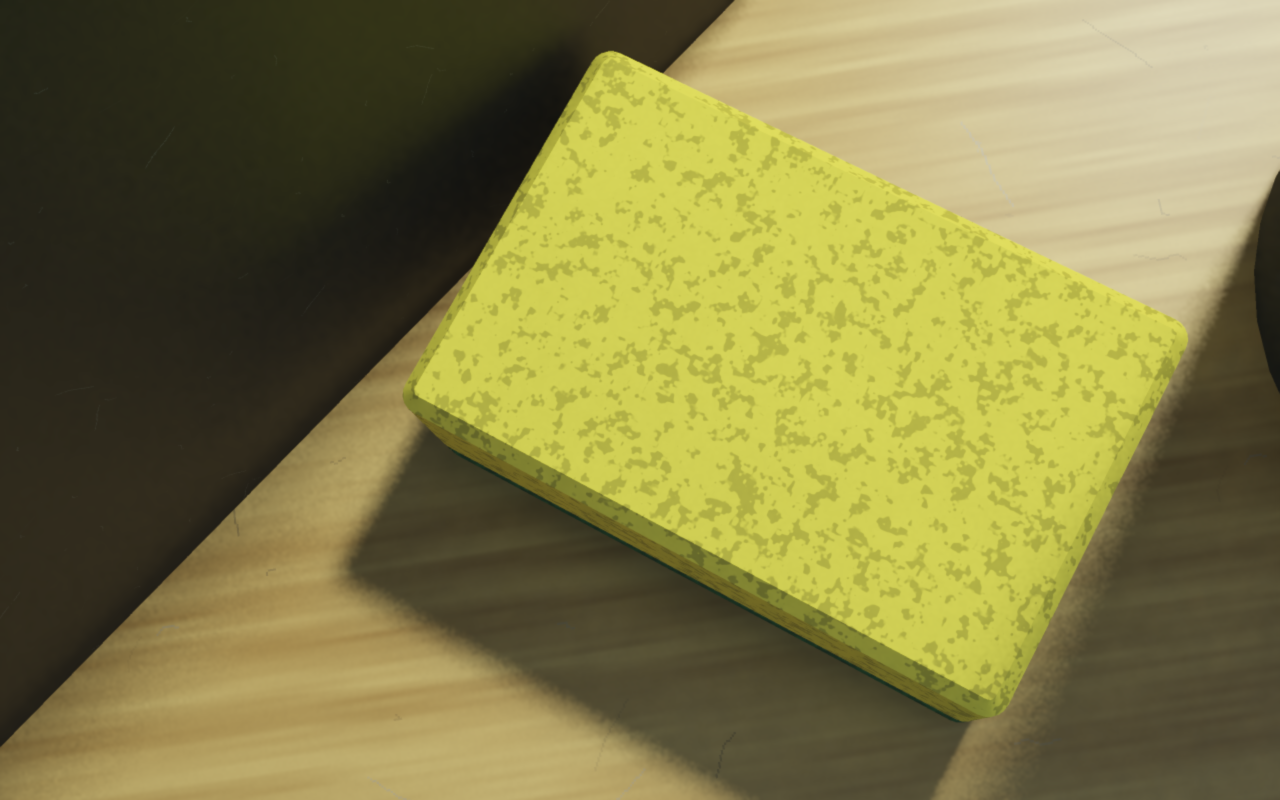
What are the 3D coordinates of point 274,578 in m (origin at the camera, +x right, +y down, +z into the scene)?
(-0.055, 0.027, 0.245)

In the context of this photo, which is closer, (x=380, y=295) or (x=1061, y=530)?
(x=1061, y=530)

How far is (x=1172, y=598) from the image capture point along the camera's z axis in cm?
23.4

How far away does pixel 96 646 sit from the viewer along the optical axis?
244mm

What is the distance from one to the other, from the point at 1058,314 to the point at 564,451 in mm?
66

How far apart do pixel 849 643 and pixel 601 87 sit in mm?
81

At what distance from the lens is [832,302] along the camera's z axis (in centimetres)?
21.1

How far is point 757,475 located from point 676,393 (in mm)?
15

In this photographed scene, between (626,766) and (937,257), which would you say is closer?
(937,257)

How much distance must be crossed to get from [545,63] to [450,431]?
0.168 ft

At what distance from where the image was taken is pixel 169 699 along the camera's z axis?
0.794ft

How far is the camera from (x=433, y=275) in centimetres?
24.3

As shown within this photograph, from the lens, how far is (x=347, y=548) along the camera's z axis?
245 millimetres

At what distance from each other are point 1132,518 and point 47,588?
0.497 ft

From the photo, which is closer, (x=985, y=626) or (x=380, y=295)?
(x=985, y=626)

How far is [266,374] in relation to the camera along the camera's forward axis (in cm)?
22.1

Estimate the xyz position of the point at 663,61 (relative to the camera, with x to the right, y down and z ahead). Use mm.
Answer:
(4, -53, 254)

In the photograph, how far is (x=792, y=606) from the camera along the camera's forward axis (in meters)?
0.20

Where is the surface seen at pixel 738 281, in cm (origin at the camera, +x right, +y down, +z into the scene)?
(1.3, -1.6, 21.3)

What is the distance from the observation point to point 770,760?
233mm

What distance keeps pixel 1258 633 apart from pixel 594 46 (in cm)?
12.6
